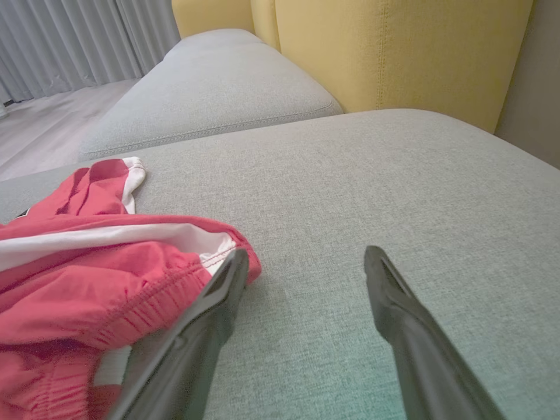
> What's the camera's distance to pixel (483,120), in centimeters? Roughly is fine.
I'd estimate 57 centimeters.
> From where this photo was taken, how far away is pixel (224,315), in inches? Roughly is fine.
About 3 inches.
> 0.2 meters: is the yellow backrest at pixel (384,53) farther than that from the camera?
Yes
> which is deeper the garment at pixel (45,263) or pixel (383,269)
The garment at pixel (45,263), it's more distant.
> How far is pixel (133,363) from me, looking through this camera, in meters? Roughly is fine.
The camera is 0.14 meters from pixel (133,363).
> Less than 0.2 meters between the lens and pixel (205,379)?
Yes
